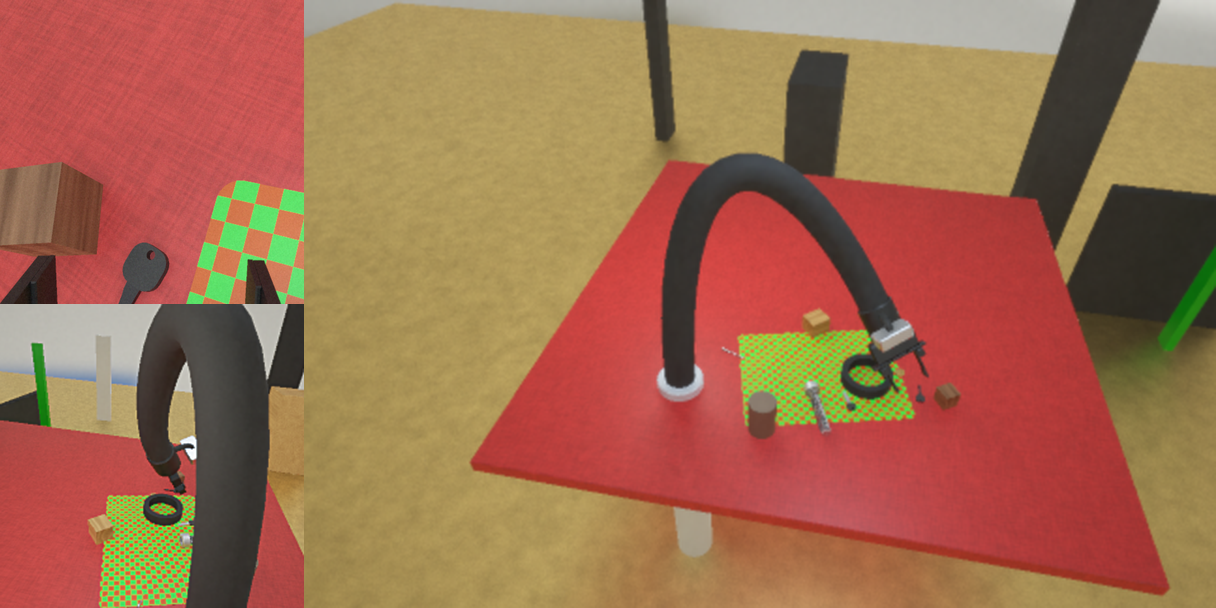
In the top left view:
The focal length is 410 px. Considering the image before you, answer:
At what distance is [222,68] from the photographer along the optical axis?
0.649ft

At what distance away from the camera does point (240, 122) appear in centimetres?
18.3

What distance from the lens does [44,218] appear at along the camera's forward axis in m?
0.168

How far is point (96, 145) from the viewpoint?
0.698ft

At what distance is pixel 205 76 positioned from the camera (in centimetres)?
20.0

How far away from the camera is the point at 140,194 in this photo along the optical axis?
19.2 centimetres

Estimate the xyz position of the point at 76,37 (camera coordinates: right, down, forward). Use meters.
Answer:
(-0.044, -0.067, 0.248)

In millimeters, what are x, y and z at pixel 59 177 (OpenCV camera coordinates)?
(-37, 10, 172)

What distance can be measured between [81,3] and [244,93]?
0.417 feet

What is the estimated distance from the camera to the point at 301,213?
15.8 centimetres

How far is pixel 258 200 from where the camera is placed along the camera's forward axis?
167mm

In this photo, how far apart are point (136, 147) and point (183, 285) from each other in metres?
0.069

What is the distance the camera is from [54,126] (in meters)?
0.229

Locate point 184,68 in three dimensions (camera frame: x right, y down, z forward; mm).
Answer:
(16, -42, 208)
